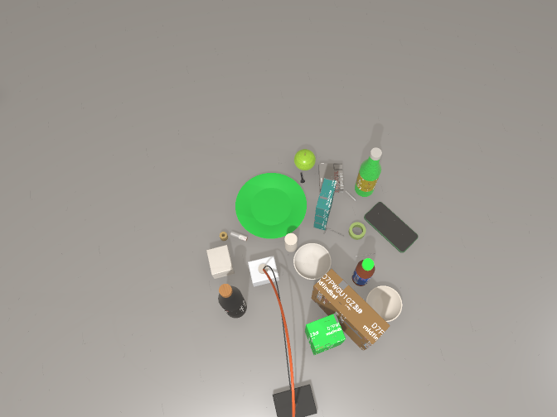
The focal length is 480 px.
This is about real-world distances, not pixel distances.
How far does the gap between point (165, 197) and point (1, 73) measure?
2.425 ft

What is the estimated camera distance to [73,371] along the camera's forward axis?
129.1cm

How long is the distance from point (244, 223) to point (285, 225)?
0.393 feet

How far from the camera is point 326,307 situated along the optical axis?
1259mm

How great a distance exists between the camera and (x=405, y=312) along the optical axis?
1.319 m

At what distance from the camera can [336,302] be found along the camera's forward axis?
117.1 cm

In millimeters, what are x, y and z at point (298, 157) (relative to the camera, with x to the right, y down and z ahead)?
(62, -155, 1445)

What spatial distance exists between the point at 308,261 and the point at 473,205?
541 mm

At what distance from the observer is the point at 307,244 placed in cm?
137.4

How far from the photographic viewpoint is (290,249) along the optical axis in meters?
1.369

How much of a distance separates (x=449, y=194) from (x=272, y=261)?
593 millimetres

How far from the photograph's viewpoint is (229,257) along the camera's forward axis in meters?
1.339

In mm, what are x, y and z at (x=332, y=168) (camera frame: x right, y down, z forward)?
(168, -124, 1462)

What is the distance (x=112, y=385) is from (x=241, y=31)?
1.208 m

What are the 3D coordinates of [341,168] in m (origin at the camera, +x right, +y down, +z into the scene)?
(0.196, -0.124, 1.461)

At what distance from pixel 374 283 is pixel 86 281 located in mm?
814

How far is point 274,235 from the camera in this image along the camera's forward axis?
1.400 m

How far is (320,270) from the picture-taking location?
1.366 meters
